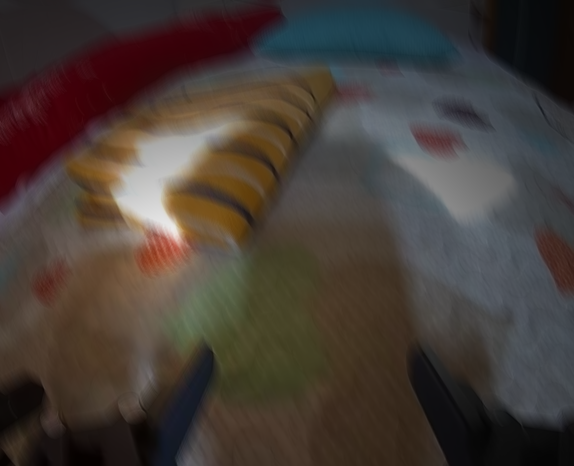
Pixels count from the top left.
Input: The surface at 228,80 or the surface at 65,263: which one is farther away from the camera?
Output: the surface at 228,80
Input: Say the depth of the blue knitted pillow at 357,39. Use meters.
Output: roughly 0.520 m
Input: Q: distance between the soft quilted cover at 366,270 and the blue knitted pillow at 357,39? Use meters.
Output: roughly 0.559 m
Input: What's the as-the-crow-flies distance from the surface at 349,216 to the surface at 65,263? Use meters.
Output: roughly 0.235 m
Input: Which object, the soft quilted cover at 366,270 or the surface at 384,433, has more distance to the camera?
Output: the soft quilted cover at 366,270
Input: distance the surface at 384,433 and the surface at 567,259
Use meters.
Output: roughly 0.167 m
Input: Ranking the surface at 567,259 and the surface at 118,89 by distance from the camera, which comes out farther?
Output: the surface at 118,89
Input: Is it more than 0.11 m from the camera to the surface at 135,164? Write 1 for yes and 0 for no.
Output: 1
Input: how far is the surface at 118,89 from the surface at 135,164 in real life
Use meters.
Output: roughly 0.461 m
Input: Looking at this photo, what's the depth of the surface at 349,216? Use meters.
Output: roughly 0.197 m
